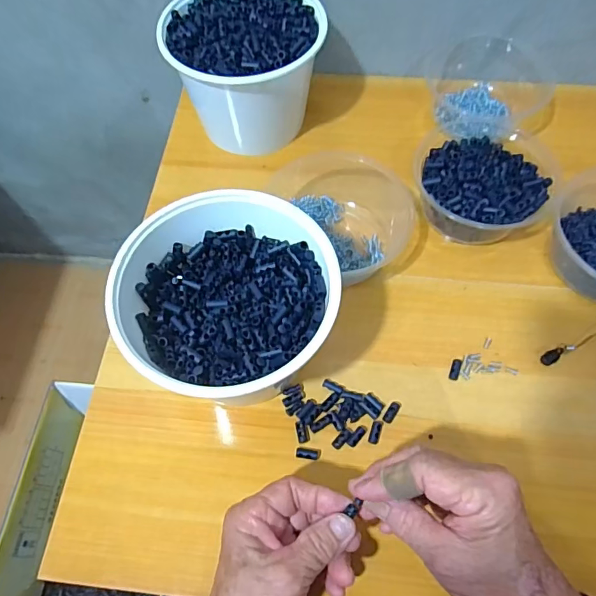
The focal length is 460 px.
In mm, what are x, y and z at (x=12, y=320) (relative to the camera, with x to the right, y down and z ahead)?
(-634, 53, 1017)

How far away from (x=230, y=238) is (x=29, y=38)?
18.60 inches

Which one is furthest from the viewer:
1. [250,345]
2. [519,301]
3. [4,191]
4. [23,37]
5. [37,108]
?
[4,191]

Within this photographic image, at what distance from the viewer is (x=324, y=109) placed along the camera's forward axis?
0.587 metres

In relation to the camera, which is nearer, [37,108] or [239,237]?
[239,237]

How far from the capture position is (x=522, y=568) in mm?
250

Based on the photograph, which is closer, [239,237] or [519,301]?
[239,237]

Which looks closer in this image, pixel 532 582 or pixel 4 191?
pixel 532 582

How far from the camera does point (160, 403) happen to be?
410 mm

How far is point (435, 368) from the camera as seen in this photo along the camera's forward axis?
422 millimetres

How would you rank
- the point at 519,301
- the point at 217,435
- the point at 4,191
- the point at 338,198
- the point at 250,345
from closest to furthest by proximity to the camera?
1. the point at 250,345
2. the point at 217,435
3. the point at 519,301
4. the point at 338,198
5. the point at 4,191

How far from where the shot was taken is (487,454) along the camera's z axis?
0.386 m

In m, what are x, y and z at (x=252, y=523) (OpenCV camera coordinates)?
(-0.030, 0.152, 0.302)

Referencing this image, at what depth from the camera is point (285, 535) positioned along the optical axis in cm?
31.7

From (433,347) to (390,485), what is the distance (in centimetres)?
18.0

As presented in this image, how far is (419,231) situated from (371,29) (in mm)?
258

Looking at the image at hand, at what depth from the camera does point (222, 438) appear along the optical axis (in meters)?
0.396

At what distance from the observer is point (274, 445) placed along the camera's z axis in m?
0.389

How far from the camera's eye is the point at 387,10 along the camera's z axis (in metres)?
0.551

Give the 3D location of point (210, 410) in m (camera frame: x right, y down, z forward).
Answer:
(-0.078, 0.100, 0.406)

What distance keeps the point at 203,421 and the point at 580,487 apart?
31.9 centimetres

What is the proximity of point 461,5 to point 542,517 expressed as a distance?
1.758ft

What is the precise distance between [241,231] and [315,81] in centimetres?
30.6
